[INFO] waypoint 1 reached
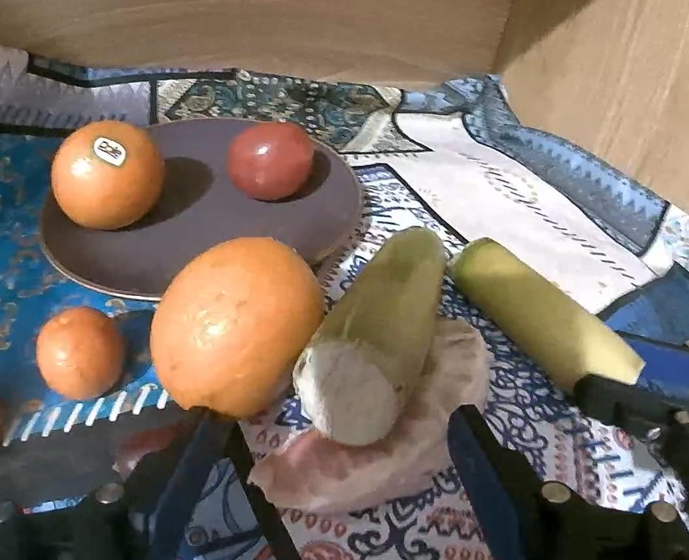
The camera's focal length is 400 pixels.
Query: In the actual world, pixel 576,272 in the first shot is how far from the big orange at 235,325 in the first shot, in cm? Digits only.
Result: 22.4
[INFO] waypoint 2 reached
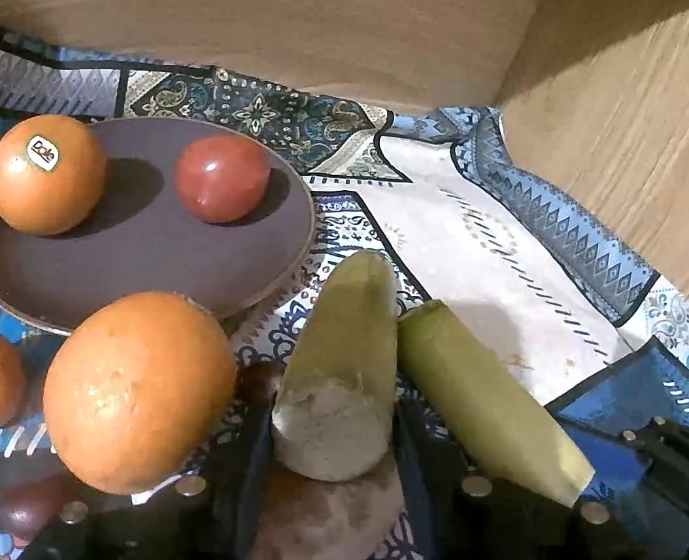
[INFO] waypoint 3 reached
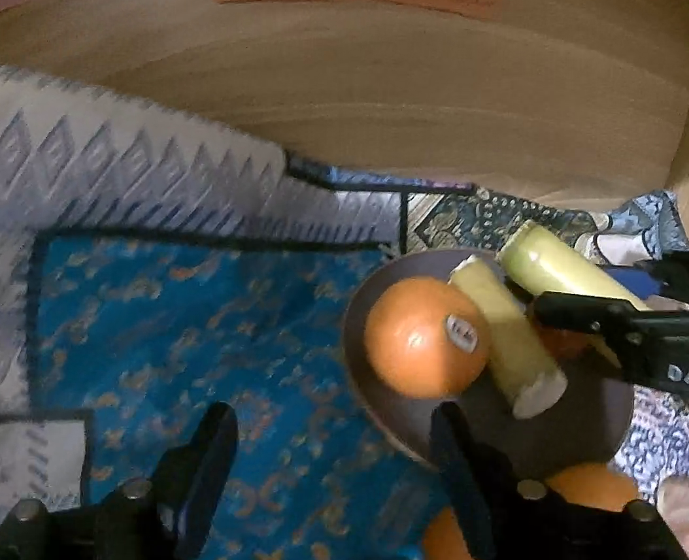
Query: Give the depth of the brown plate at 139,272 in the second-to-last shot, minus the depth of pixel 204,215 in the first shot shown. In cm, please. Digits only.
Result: -5.1
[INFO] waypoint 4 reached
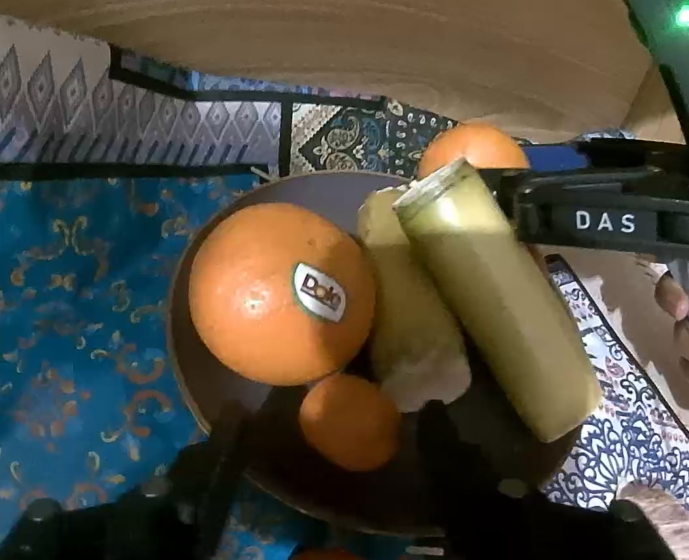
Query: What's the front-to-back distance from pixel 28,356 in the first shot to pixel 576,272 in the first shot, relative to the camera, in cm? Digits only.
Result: 9.7
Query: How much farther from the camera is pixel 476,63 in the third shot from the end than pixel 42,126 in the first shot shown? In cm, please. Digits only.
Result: 15.6
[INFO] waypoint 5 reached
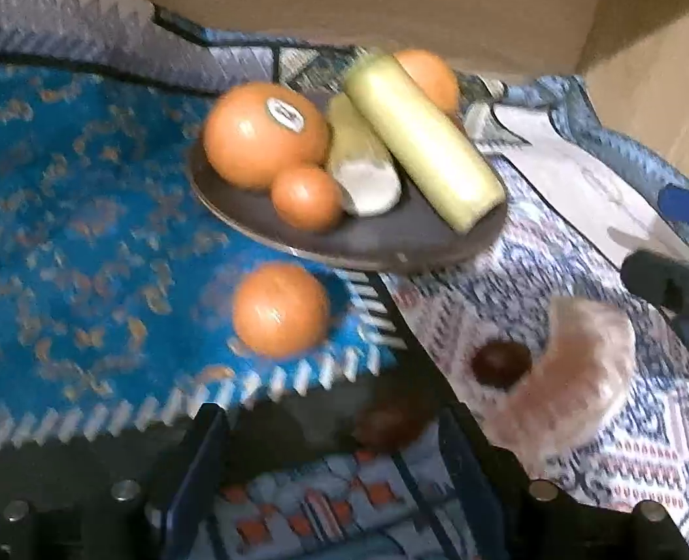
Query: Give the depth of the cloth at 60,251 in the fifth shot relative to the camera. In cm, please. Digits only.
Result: 16.7
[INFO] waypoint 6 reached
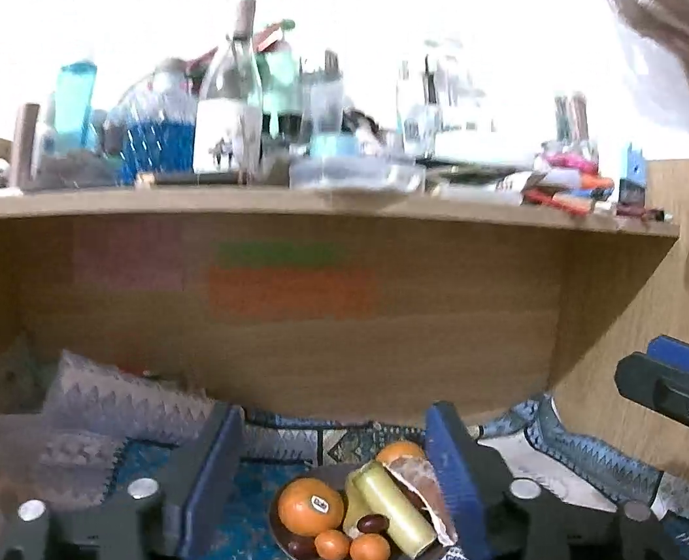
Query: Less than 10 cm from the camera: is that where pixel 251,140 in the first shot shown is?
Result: No.
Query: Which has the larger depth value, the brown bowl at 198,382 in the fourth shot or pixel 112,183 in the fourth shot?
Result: pixel 112,183 in the fourth shot
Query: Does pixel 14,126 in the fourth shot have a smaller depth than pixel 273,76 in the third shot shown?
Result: Yes.
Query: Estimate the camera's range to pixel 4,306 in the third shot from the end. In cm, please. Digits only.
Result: 13.2
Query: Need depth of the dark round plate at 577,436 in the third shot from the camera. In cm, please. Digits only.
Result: 18.4
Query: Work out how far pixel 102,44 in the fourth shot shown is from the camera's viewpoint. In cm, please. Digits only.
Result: 13.0
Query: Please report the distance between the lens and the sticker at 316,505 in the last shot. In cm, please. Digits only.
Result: 33.3
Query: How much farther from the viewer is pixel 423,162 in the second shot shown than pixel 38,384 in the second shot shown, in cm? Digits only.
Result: 27.2
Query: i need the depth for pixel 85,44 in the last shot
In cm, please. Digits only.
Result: 37.5
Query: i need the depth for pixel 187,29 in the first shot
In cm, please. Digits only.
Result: 27.6
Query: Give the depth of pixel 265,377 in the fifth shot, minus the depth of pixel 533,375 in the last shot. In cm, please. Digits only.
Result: -44.0
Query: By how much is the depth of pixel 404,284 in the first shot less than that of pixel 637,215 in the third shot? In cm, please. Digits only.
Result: 23.0
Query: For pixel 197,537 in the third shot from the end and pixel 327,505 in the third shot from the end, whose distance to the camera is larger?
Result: pixel 327,505 in the third shot from the end
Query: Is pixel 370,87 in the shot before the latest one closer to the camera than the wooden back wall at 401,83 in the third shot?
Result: Yes.
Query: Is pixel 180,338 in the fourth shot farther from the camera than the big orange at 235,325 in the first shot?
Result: Yes.
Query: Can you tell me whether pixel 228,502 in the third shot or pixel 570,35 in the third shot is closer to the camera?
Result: pixel 228,502 in the third shot
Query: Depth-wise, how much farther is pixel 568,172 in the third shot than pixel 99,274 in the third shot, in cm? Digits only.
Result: 19.9
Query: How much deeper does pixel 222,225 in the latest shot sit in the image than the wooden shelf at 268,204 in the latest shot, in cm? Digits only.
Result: 19.8
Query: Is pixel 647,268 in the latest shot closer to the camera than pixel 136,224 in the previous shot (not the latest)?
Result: No.
